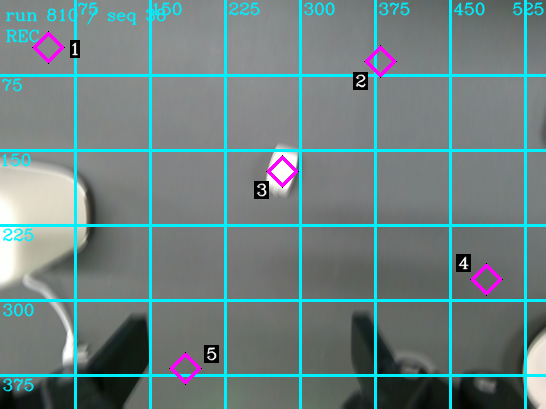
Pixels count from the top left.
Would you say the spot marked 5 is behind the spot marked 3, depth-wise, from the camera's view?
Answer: yes
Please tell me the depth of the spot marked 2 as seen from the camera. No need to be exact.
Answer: The range from the camera to the spot marked 2 is 48 cm.
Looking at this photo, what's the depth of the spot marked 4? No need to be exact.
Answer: Measured from the camera, the spot marked 4 is 54 cm away.
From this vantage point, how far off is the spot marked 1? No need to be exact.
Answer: Relative to the camera, the spot marked 1 sits at a depth of 51 cm.
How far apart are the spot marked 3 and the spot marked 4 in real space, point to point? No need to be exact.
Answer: Taking depth into account, the spot marked 3 and the spot marked 4 are 36 cm apart.
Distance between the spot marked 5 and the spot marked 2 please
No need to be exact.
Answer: Measured point to point, the spot marked 5 and the spot marked 2 are 60 cm apart.
